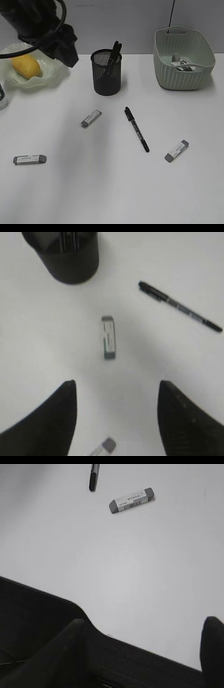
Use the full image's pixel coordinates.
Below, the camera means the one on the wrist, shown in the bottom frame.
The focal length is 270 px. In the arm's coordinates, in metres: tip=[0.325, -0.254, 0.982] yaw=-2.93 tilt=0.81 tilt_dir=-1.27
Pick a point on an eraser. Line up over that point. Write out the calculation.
Eraser: at (131, 500)
Going straight down, the gripper lands at: (164, 683)
Offset right in the picture: about -0.031 m
Offset up in the picture: about 0.221 m
Picture right, in the arm's axes = (cos(yaw), sin(yaw)) = (cos(-2.93), sin(-2.93)) = (-0.978, -0.210)
Picture up, in the arm's axes = (-sin(yaw), cos(yaw)) = (0.210, -0.978)
Move = offset right * picture right + offset up * picture up = -0.031 * (-0.978, -0.210) + 0.221 * (0.210, -0.978) = (0.077, -0.210) m
New position = tip + move = (0.325, -0.254) + (0.077, -0.210) = (0.402, -0.464) m
Distance to move = sqrt(0.077^2 + (-0.210)^2) = 0.224 m
Already lined up (within 0.02 m)? 0.224 >= 0.02, so no
